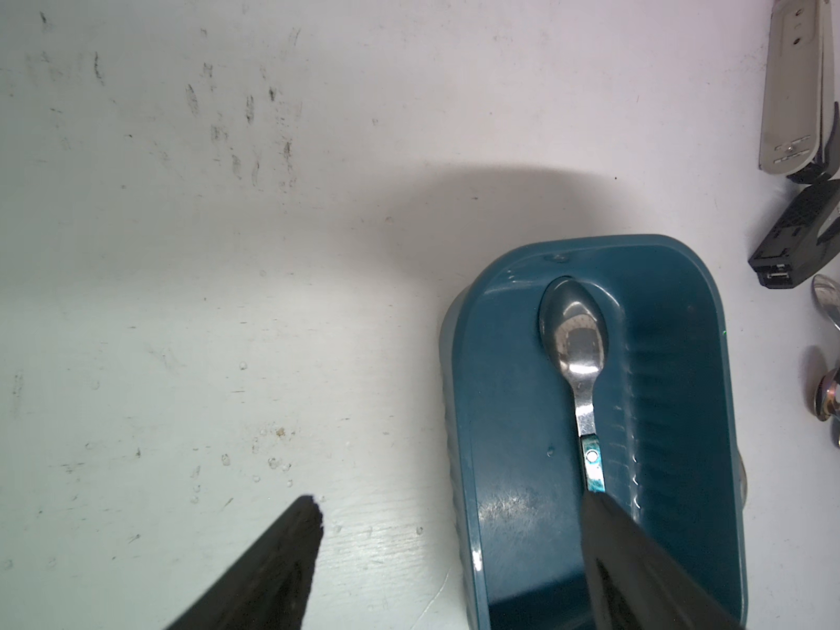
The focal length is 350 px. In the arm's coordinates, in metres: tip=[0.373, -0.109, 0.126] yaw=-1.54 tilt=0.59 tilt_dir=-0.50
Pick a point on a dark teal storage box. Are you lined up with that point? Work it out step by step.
Dark teal storage box: at (676, 349)
Where the gripper would land: (391, 410)
Error right in the image ≈ 0.174 m
Error up in the image ≈ 0.031 m
Image right, in the arm's axes = (cos(yaw), sin(yaw)) = (cos(-1.54), sin(-1.54)) = (0.031, -1.000)
Image up, in the arm's axes = (-sin(yaw), cos(yaw)) = (1.000, 0.031)
Move = error right × image right + error up × image up = 0.174 × (0.031, -1.000) + 0.031 × (1.000, 0.031) = (0.036, -0.173) m
Goal = tip + move = (0.373, -0.109) + (0.036, -0.173) = (0.409, -0.282) m
Length of the move = √(0.036² + (-0.173)²) = 0.177 m
Lined up (within 0.02 m)? 0.177 ≥ 0.02, so no
